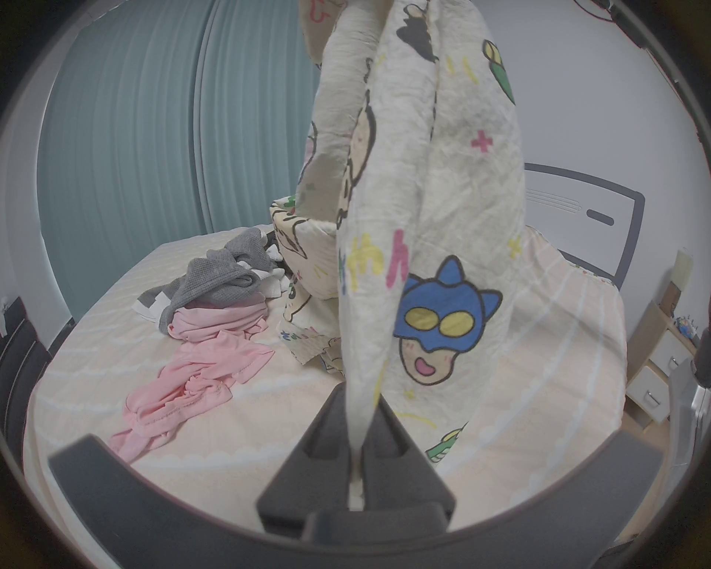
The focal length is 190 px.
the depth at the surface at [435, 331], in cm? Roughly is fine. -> About 8 cm
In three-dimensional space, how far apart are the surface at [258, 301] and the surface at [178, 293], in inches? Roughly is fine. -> About 5 in
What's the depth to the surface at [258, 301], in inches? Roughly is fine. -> About 11 in
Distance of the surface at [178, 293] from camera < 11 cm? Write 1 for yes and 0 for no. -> 0
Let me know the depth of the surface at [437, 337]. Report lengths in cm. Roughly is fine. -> About 8 cm
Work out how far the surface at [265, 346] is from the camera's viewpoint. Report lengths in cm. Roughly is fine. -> About 24 cm
